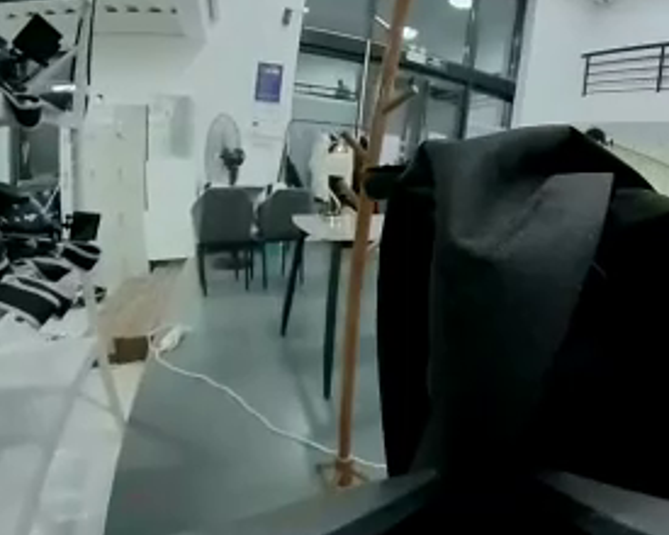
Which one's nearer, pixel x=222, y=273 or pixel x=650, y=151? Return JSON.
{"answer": "pixel x=222, y=273"}
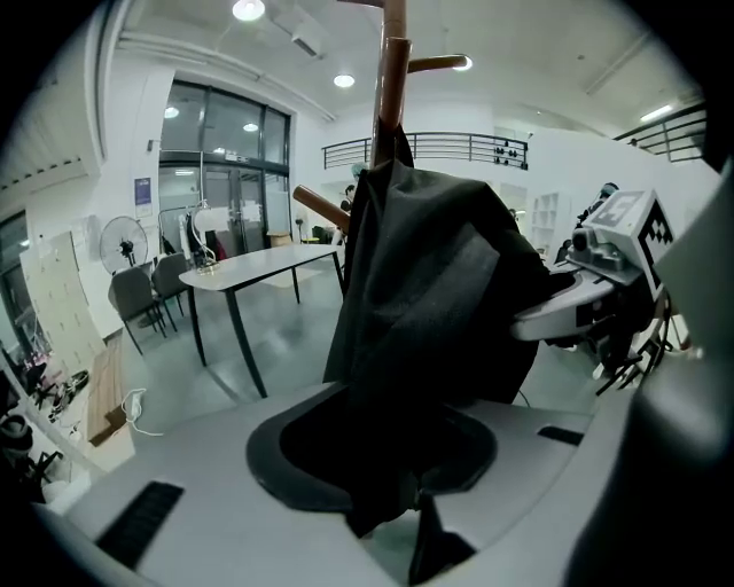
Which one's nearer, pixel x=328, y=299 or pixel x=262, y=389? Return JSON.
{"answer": "pixel x=262, y=389"}
